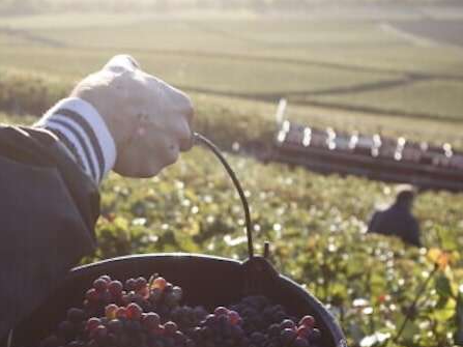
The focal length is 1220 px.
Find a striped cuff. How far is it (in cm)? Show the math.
Position in the image: (83, 135)
Edge pixels: (57, 104), (110, 169)
Apparent size = sqrt((110 - 57)^2 + (169 - 104)^2) = 84 px
Real size ≈ 7.3 cm
Depth = focal length * real size / apparent size = 1220 * 7.3 / 84 = 106.0 cm
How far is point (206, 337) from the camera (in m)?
1.202
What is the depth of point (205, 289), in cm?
137.6
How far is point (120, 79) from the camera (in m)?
1.138
